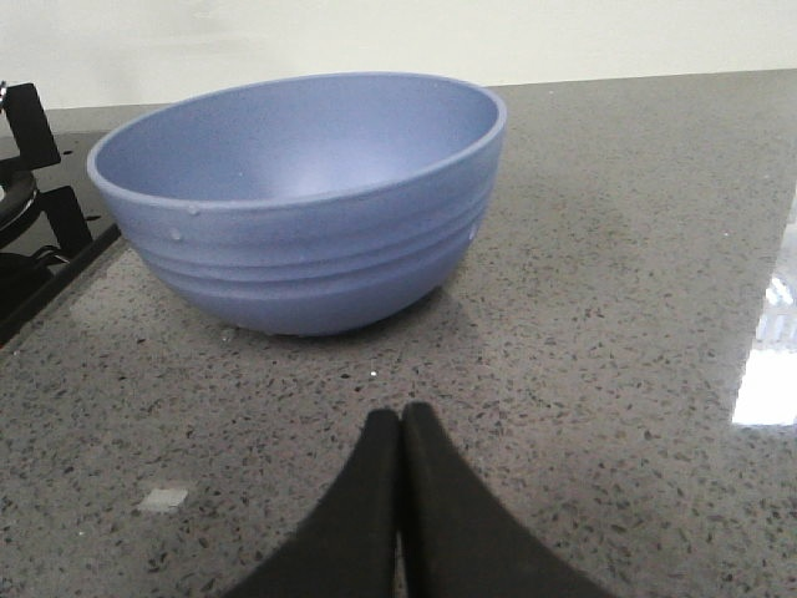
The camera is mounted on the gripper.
Relative to the gripper's current aim, how far over and up or down is the periwinkle ribbed bowl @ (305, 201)? Roughly is fine.
Answer: left: 0.03 m and up: 0.03 m
Distance from the jaw tips to the periwinkle ribbed bowl along the approach axis? Roughly is fine.
Answer: 0.06 m
